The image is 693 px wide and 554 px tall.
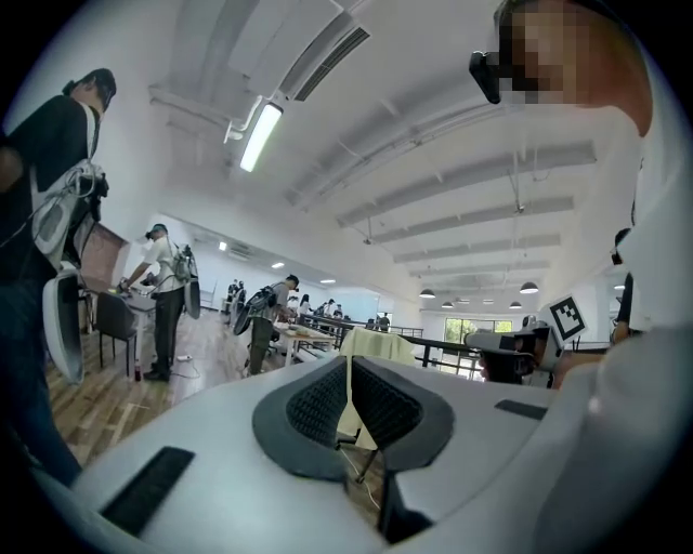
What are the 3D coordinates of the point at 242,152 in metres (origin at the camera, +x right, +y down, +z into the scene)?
(-1.763, -2.050, 2.032)

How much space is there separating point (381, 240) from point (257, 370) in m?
4.783

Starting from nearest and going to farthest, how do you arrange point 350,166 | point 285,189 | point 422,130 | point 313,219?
point 422,130 < point 350,166 < point 285,189 < point 313,219

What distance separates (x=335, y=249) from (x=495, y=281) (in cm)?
645.1

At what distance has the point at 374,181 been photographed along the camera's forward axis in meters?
2.969

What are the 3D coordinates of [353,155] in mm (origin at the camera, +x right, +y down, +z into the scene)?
(72, -1891, 2223)

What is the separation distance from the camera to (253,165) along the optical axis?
1.864m

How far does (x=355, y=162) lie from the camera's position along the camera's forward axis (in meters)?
2.283

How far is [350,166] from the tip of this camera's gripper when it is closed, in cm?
288.3

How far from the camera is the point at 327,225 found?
4.424 m

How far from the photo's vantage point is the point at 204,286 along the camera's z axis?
209.29 inches

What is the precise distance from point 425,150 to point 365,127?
1.013 meters

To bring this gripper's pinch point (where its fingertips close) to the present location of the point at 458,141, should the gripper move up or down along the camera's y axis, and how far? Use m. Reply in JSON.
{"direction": "up", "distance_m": 2.051}

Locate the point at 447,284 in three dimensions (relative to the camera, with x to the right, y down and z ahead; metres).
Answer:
(4.312, 0.357, 6.526)

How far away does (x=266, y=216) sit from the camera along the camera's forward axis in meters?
3.333

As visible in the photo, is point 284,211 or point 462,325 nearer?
point 284,211

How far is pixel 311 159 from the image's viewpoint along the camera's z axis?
2.483 m

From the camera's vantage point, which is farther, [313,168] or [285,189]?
[285,189]

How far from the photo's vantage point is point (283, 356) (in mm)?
3141

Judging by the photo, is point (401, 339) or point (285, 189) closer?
point (401, 339)

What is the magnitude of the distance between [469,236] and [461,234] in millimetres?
275

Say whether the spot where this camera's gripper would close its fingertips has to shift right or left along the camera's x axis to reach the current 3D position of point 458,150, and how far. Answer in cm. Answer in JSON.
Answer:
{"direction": "right", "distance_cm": 170.1}

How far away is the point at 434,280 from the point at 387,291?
2429 millimetres

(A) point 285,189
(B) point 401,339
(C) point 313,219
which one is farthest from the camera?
(C) point 313,219

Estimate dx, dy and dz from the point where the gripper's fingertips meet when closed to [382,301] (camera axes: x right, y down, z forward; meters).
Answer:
(1.391, 1.003, 6.537)

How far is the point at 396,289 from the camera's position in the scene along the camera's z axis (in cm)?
666.9

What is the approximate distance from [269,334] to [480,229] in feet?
17.680
